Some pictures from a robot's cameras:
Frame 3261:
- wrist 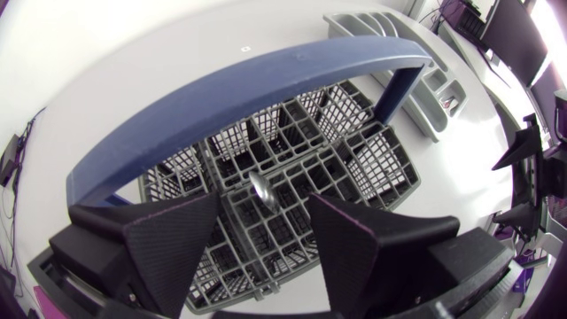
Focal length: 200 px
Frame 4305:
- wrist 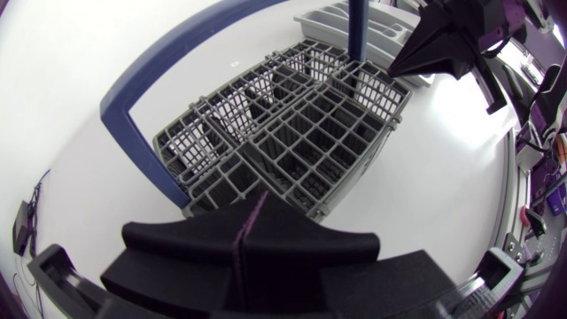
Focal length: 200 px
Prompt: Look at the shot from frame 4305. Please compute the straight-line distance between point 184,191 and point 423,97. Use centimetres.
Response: I'd say 41.9 cm.

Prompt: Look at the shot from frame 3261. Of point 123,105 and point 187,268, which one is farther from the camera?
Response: My answer is point 123,105.

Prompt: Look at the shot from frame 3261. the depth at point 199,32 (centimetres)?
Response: 53.1 cm.

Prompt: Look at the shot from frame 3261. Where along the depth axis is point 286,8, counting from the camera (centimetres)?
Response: 60.3 cm.

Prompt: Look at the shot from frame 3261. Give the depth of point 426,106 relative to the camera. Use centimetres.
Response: Around 42.4 cm.

